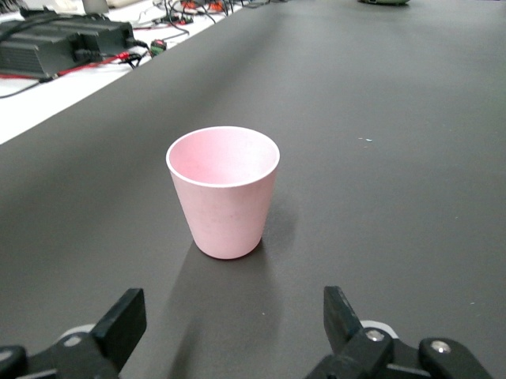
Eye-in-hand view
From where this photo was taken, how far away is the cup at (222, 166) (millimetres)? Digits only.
247
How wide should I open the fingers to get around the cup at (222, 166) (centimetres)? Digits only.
6.8
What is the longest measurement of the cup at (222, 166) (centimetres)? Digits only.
9.9
